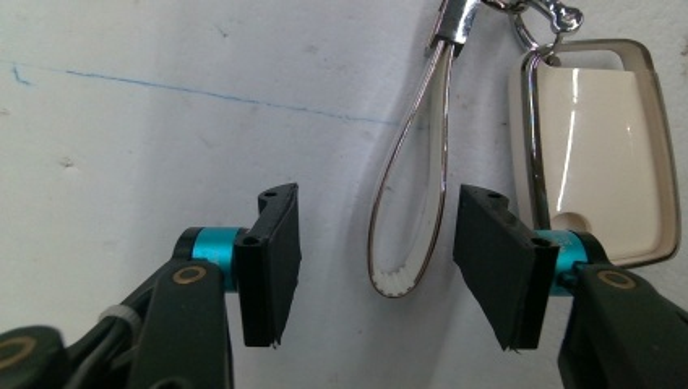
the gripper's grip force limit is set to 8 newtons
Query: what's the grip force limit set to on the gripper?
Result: 8 newtons
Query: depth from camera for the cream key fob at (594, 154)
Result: roughly 11 centimeters
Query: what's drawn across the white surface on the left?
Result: a thin blue line
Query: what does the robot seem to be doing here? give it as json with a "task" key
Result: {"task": "grasping the strap loop of a key fob"}
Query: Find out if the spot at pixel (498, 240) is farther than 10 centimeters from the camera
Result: no
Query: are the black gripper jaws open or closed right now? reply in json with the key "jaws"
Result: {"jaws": "open"}
